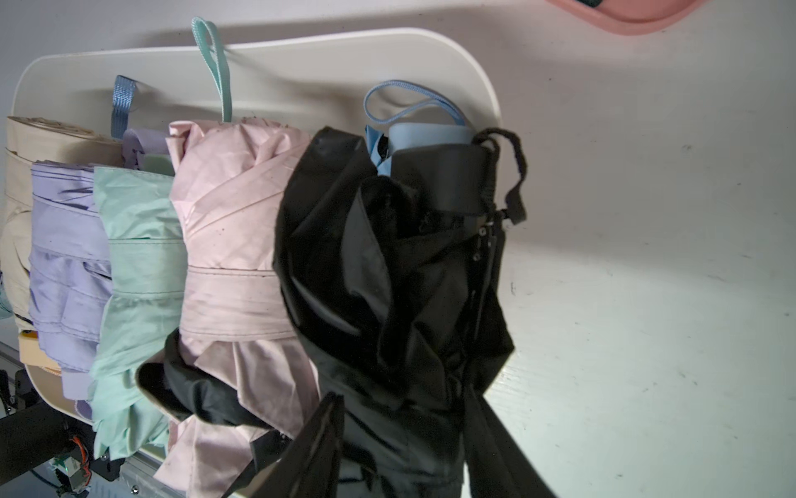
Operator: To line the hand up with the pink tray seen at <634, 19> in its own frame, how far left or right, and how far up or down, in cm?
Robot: 13.4 to the right / 12.5 up
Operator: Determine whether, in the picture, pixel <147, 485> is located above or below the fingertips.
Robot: below
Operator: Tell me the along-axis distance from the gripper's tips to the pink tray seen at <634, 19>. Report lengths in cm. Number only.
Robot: 13.6
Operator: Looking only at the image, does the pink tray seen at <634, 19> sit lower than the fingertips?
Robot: no
